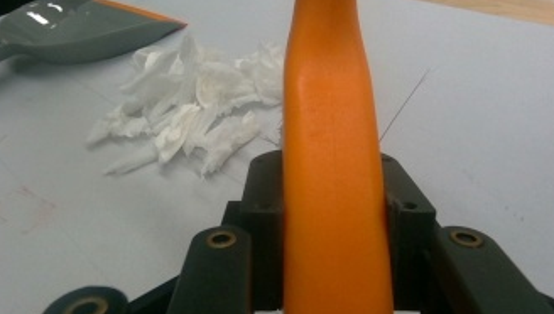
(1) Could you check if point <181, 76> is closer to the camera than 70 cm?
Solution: yep
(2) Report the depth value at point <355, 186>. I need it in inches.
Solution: 3.1 in
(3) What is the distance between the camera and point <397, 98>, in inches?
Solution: 11.1 in
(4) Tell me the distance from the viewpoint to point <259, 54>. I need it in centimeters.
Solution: 30.4 cm
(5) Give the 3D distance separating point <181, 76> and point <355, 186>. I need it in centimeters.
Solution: 23.2 cm
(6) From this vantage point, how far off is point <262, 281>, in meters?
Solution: 0.077 m
